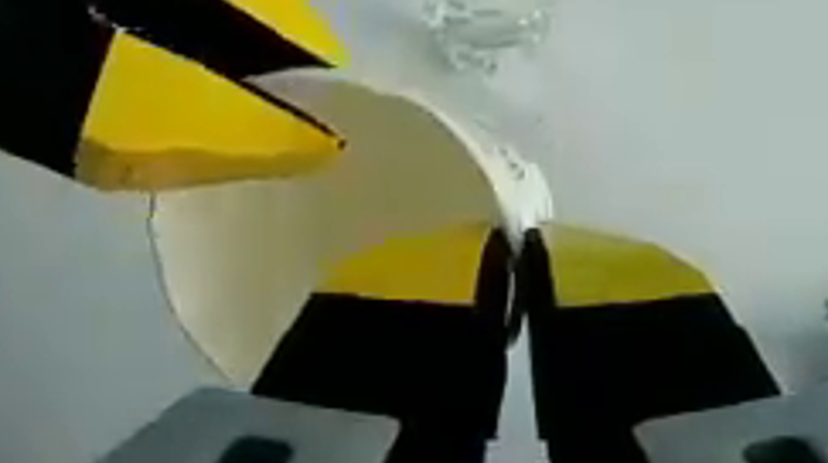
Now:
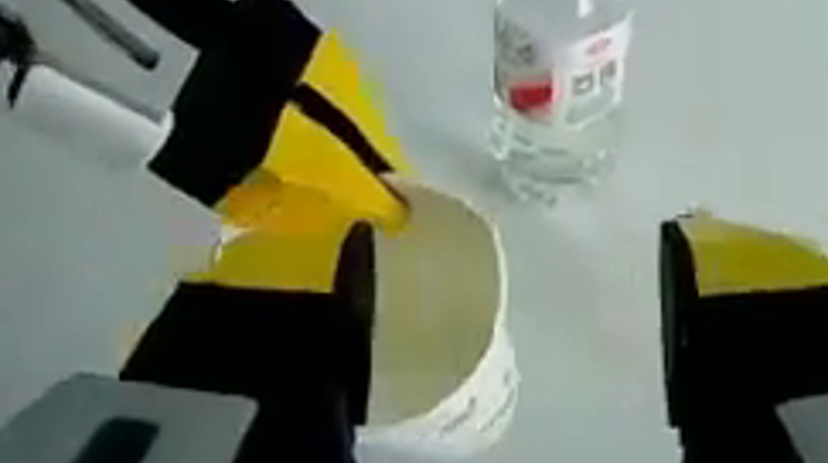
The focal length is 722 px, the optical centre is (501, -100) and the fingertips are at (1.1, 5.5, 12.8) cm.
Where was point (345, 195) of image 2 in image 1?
[222, 144]
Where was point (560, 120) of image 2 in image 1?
out of view
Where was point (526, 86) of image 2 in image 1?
out of view
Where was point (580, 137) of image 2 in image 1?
out of view
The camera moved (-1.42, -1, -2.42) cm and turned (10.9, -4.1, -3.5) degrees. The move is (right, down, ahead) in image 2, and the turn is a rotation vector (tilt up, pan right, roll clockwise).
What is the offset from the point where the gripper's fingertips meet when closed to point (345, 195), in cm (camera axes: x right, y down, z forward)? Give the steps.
In image 1: (222, 144)
Lens distortion: too large to triangulate
Depth ≈ 14.8 cm
Right of the camera ≈ -3.5 cm
Down from the camera ≈ 6.6 cm
From the fingertips = (right, down, depth) - fingertips = (-3.5, 6.6, 14.8) - (1.1, 5.5, 12.8) = (-4.6, 1.1, 2.0) cm
Between the fingers? no
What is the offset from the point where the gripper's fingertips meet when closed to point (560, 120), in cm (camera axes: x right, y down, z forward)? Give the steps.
In image 1: out of view, so can't triangulate
Depth ≈ 30.8 cm
Right of the camera ≈ 2.6 cm
Down from the camera ≈ 9.8 cm
From the fingertips = (right, down, depth) - fingertips = (2.6, 9.8, 30.8) - (1.1, 5.5, 12.8) = (1.5, 4.3, 18.0) cm
Between the fingers? no
